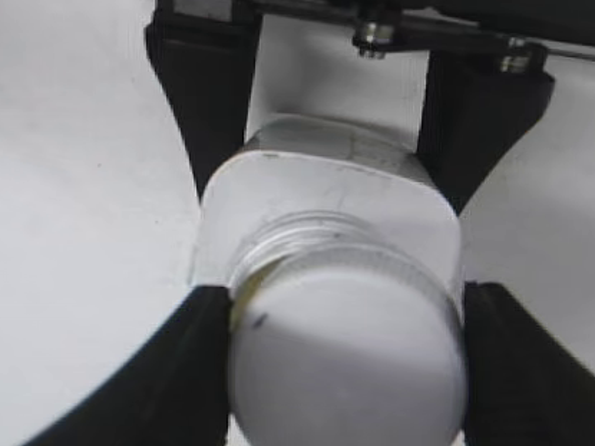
Question: Does pixel (33, 198) or pixel (383, 169) sit farther from the camera?
Answer: Pixel (33, 198).

Question: What distance separates pixel (241, 337) from the camera, in inches? No need to be exact.
Answer: I'd estimate 4 inches.

Question: Between pixel (406, 93) and pixel (132, 290), how far is it, in inches? No need to be exact.
Answer: Somewhere around 5 inches.

Question: What's the distance to pixel (132, 290) from the camera position, in inches? No need to be exact.
Answer: 10 inches or so.

Question: Could you tell me how far apart pixel (383, 169) and pixel (156, 197) really are, in inches? No need to be exact.
Answer: approx 5 inches

Question: Let me know the depth of pixel (406, 93). (Unit: inches) No need to be exact.
Answer: About 9 inches from the camera.

Question: What's the distance between pixel (33, 198) and pixel (241, 337), in inches? No need to be exact.
Answer: About 6 inches.

